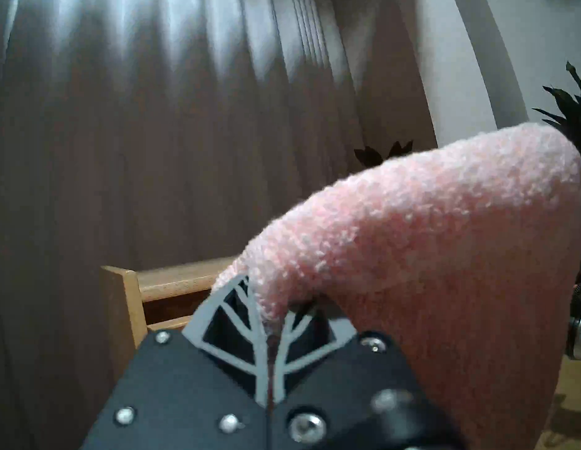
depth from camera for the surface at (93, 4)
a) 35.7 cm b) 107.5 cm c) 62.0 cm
b) 107.5 cm

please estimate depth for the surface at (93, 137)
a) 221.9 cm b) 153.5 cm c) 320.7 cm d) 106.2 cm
d) 106.2 cm

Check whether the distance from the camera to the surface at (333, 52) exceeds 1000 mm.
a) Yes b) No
a) Yes

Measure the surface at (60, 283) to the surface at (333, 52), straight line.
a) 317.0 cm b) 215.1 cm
b) 215.1 cm

